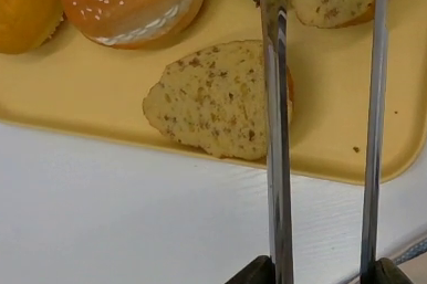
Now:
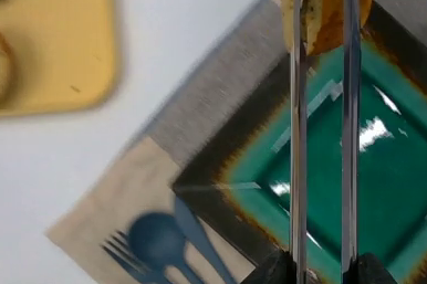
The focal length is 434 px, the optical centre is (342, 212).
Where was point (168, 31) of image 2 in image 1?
out of view
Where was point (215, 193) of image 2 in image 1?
out of view
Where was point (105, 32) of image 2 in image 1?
[418, 77]
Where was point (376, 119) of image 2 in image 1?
out of view
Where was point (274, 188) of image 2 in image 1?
out of view
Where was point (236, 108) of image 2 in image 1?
out of view
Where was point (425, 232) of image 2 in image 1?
out of view
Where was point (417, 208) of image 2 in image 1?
out of view
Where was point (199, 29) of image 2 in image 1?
out of view
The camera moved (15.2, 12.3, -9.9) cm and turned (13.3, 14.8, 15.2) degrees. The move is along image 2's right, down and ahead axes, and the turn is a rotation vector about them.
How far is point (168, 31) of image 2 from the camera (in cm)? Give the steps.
Match in image 1: out of view, so can't triangulate
Estimated depth: about 33.8 cm
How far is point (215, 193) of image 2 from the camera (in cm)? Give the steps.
Match in image 1: out of view, so can't triangulate
Estimated depth: about 32.5 cm
